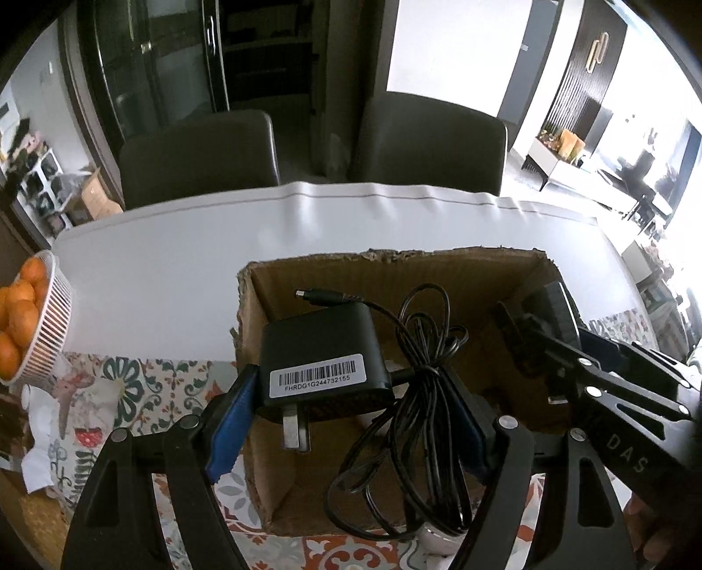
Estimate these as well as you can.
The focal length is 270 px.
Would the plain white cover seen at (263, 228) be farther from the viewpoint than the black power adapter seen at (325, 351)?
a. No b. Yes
b.
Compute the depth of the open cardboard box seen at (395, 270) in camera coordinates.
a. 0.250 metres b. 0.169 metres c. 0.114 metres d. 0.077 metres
b.
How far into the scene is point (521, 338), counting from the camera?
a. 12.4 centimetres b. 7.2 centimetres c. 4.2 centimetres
a.
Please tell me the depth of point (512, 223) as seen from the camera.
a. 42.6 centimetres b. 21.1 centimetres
a.
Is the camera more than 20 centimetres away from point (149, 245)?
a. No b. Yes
b.
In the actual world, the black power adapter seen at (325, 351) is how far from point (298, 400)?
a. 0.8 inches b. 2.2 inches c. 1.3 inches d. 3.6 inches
a.
